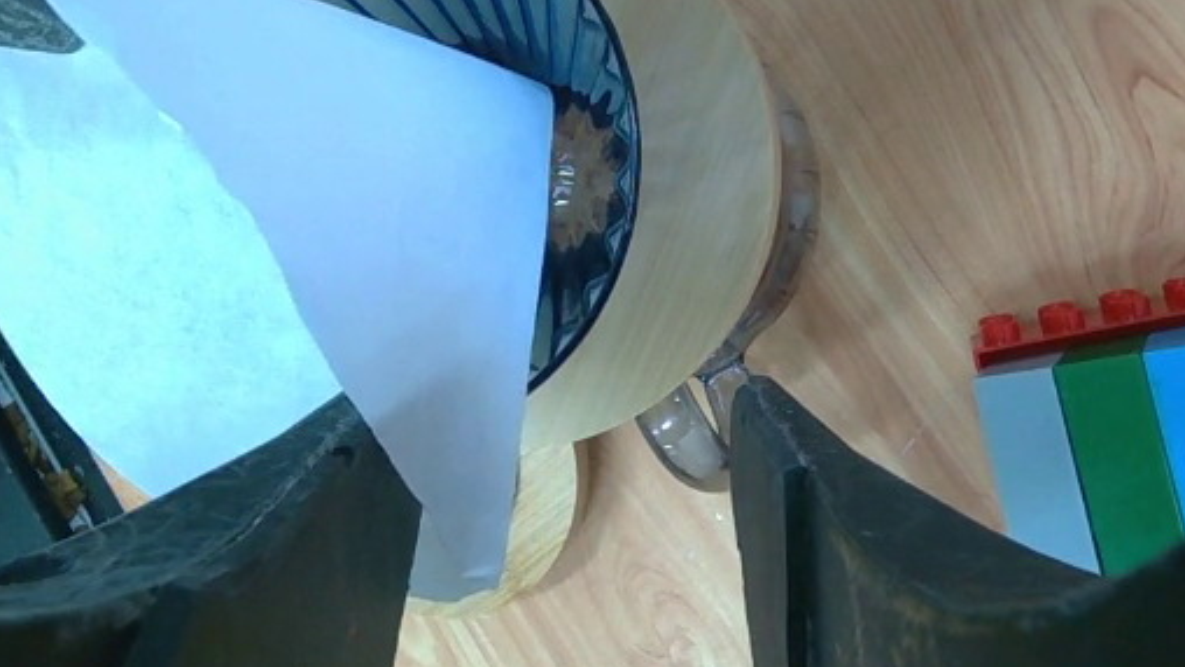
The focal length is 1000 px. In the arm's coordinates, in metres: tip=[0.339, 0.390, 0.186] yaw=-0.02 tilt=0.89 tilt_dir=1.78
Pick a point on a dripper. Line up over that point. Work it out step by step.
Dripper: pixel (570, 15)
Where the gripper would land: (668, 345)
Error right in the picture ≈ -0.005 m
Error up in the picture ≈ 0.058 m
Picture right, in the arm's axes = (cos(yaw), sin(yaw)) = (cos(-0.02), sin(-0.02)) = (1.000, -0.020)
Picture up, in the arm's axes = (-sin(yaw), cos(yaw)) = (0.020, 1.000)
Move = error right × picture right + error up × picture up = -0.005 × (1.000, -0.020) + 0.058 × (0.020, 1.000) = (-0.004, 0.058) m
Target = tip + move = (0.339, 0.390) + (-0.004, 0.058) = (0.335, 0.448) m
Length of the move = √((-0.004)² + 0.058²) = 0.058 m
Lined up already (within 0.02 m)? 0.058 ≥ 0.02, so no
